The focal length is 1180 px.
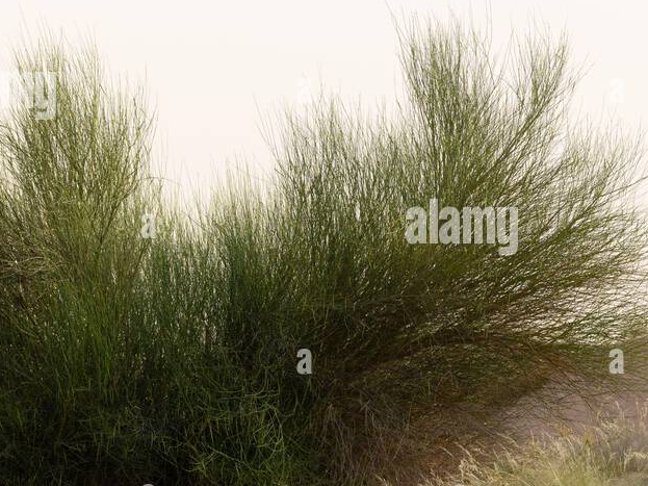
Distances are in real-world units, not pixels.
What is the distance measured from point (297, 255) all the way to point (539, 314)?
8.23ft

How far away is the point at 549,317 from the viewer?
11914mm

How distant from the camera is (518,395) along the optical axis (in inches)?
489

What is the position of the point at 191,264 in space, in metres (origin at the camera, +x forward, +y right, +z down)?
(12.36, -1.34, 0.23)

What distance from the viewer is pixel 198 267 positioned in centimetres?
1225

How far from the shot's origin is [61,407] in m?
11.4

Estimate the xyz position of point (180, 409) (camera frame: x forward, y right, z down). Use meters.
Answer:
(11.37, -1.34, 1.57)

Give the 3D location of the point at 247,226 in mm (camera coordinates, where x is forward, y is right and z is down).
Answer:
(12308, -777, -168)

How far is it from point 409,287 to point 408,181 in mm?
1112

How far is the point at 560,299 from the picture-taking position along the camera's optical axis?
11869mm

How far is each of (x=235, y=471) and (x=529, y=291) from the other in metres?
3.35

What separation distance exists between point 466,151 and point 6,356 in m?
4.88

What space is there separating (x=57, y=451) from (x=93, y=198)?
8.74 feet

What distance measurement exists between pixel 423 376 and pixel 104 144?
4.18 meters

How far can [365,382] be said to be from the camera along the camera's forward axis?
11662 millimetres

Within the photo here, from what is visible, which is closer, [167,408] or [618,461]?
[167,408]

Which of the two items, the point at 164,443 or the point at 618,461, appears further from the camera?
the point at 618,461

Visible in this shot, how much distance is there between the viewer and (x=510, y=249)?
451 inches

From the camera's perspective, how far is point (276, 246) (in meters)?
12.3

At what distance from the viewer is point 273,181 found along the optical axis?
41.2ft
